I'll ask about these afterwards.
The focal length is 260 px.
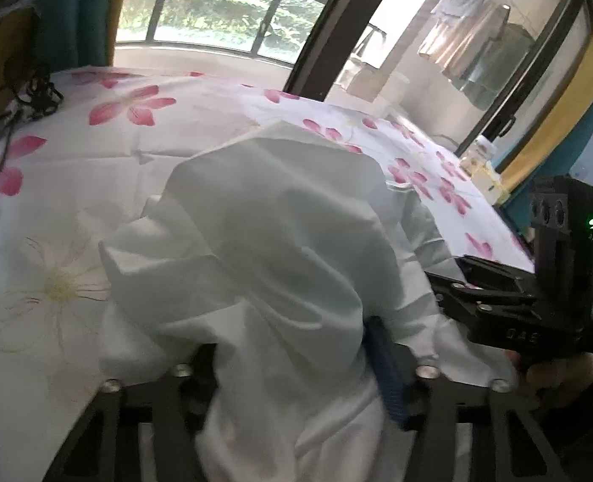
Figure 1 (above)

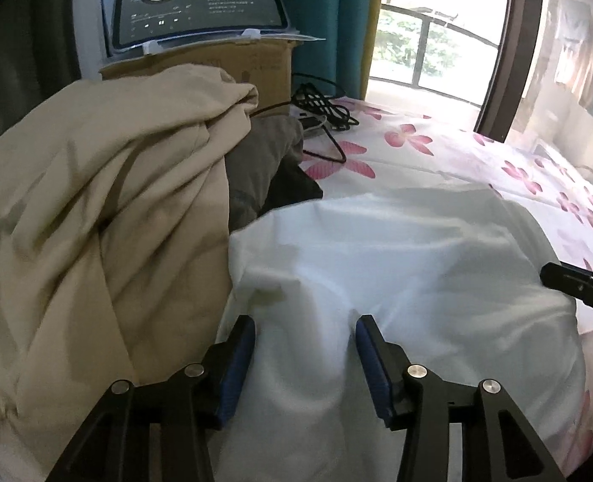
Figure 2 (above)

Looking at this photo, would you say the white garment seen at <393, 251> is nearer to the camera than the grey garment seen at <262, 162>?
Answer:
yes
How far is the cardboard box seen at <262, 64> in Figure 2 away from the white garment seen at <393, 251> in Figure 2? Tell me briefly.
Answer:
The distance is about 28.2 cm.
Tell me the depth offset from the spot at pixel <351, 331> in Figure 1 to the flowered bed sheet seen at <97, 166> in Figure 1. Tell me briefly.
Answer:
Roughly 4.9 cm farther from the camera.
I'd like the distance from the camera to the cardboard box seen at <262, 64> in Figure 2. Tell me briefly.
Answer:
Maybe 27.2 cm.
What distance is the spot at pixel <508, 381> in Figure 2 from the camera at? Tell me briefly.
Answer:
The depth is 9.1 cm.
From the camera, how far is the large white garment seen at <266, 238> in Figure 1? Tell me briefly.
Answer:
9.7 cm, roughly.
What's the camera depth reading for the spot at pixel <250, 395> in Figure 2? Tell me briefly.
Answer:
Depth: 8.9 cm.
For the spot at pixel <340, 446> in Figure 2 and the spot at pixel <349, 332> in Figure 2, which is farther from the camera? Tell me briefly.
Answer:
the spot at pixel <349, 332> in Figure 2
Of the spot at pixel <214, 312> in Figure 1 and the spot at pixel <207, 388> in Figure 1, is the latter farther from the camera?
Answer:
no
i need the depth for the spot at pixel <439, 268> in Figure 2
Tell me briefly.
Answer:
The depth is 13.4 cm.
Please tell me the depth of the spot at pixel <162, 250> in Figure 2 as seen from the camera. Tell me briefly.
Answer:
Roughly 11.1 cm.
